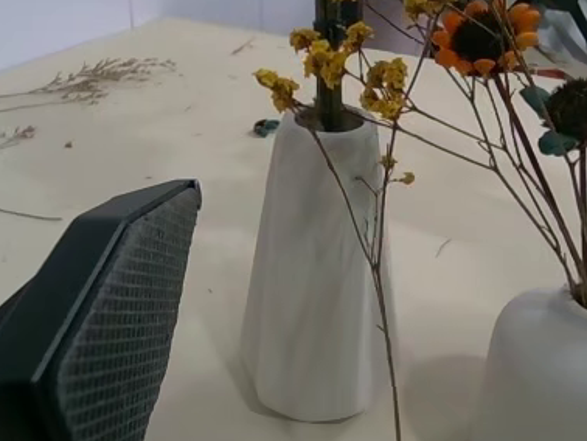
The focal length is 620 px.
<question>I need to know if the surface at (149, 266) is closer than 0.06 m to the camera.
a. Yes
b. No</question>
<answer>b</answer>
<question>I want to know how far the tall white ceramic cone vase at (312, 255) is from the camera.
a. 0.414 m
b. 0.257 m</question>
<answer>b</answer>
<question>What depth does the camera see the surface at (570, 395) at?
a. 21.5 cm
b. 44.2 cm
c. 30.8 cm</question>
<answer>a</answer>
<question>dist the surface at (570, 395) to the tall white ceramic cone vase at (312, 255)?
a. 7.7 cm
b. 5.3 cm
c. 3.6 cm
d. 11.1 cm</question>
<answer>d</answer>
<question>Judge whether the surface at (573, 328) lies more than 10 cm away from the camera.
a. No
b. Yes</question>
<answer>b</answer>
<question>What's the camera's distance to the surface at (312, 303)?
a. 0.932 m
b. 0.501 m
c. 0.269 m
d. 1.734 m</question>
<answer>c</answer>
